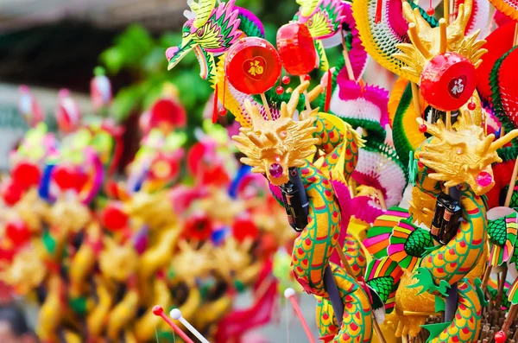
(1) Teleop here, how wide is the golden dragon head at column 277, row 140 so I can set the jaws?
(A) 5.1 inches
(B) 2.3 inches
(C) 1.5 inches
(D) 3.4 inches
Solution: D
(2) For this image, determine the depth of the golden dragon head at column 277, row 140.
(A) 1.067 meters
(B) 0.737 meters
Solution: A
